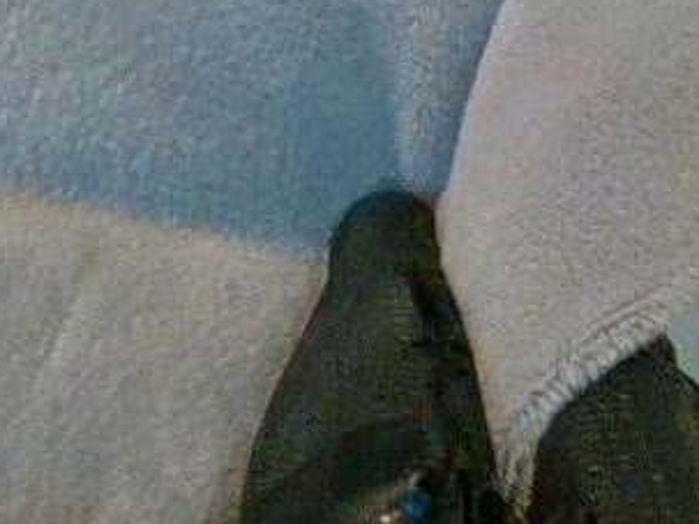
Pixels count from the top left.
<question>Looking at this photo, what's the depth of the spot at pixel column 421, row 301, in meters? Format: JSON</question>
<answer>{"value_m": 0.073}</answer>
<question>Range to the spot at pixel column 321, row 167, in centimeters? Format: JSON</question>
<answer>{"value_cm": 9.7}</answer>
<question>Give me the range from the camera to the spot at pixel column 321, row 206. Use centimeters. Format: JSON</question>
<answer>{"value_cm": 9.7}</answer>
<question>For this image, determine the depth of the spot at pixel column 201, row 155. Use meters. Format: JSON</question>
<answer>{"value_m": 0.096}</answer>
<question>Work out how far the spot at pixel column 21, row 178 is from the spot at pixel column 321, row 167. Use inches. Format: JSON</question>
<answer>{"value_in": 1.2}</answer>
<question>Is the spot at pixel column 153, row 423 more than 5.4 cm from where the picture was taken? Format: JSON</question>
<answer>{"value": true}</answer>
